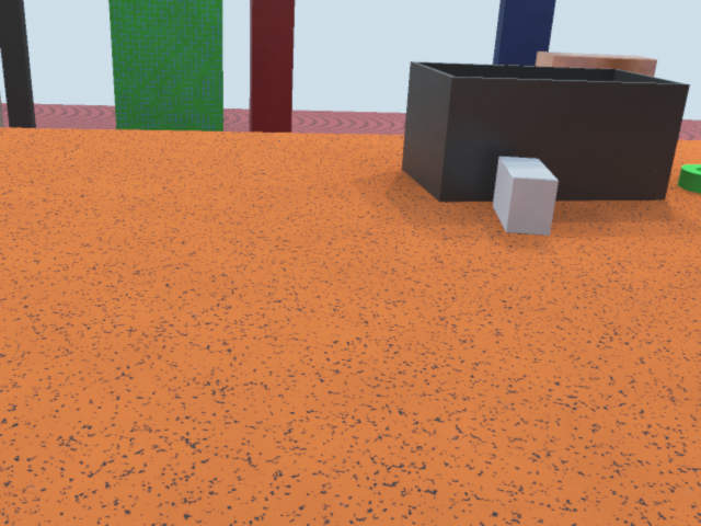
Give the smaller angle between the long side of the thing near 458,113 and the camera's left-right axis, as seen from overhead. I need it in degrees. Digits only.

12

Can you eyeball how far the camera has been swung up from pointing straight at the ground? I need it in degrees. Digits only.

69

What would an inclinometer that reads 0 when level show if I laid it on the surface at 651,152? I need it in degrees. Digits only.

90

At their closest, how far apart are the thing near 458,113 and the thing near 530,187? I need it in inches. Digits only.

0.6

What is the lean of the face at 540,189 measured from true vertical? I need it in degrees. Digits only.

0

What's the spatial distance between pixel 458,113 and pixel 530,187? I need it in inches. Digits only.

4.2

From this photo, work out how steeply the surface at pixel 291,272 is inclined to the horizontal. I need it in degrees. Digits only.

0

